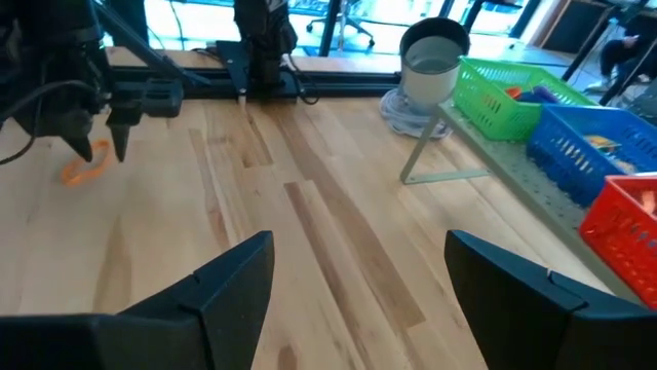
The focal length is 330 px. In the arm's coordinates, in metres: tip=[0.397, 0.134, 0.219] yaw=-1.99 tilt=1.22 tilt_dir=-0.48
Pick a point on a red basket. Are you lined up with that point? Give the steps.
Red basket: at (619, 226)
Going straight down, the gripper lands: below the image
Error right in the image ≈ 0.231 m
Error up in the image ≈ 0.106 m
Image right, in the arm's axes = (cos(yaw), sin(yaw)) = (cos(-1.99), sin(-1.99)) = (-0.407, -0.913)
Image up, in the arm's axes = (-sin(yaw), cos(yaw)) = (0.913, -0.407)
Move = error right × image right + error up × image up = 0.231 × (-0.407, -0.913) + 0.106 × (0.913, -0.407) = (0.003, -0.254) m
Goal = tip + move = (0.397, 0.134) + (0.003, -0.254) = (0.400, -0.120) m
Distance to move = √(0.003² + (-0.254)²) = 0.254 m
Lined up (within 0.02 m)? 0.254 ≥ 0.02, so no
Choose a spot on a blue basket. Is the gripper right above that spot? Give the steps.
Blue basket: at (576, 165)
Going straight down, the gripper lands: below the image
Error right in the image ≈ 0.246 m
Error up in the image ≈ 0.191 m
Image right, in the arm's axes = (cos(yaw), sin(yaw)) = (cos(-1.99), sin(-1.99)) = (-0.407, -0.913)
Image up, in the arm's axes = (-sin(yaw), cos(yaw)) = (0.913, -0.407)
Move = error right × image right + error up × image up = 0.246 × (-0.407, -0.913) + 0.191 × (0.913, -0.407) = (0.074, -0.302) m
Goal = tip + move = (0.397, 0.134) + (0.074, -0.302) = (0.471, -0.168) m
Distance to move = √(0.074² + (-0.302)²) = 0.311 m
Lined up (within 0.02 m)? 0.311 ≥ 0.02, so no
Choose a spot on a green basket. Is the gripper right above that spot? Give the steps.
Green basket: at (505, 117)
Going straight down, the gripper lands: below the image
Error right in the image ≈ 0.190 m
Error up in the image ≈ 0.254 m
Image right, in the arm's axes = (cos(yaw), sin(yaw)) = (cos(-1.99), sin(-1.99)) = (-0.407, -0.913)
Image up, in the arm's axes = (-sin(yaw), cos(yaw)) = (0.913, -0.407)
Move = error right × image right + error up × image up = 0.190 × (-0.407, -0.913) + 0.254 × (0.913, -0.407) = (0.155, -0.277) m
Goal = tip + move = (0.397, 0.134) + (0.155, -0.277) = (0.552, -0.143) m
Distance to move = √(0.155² + (-0.277)²) = 0.317 m
Lined up (within 0.02 m)? 0.317 ≥ 0.02, so no
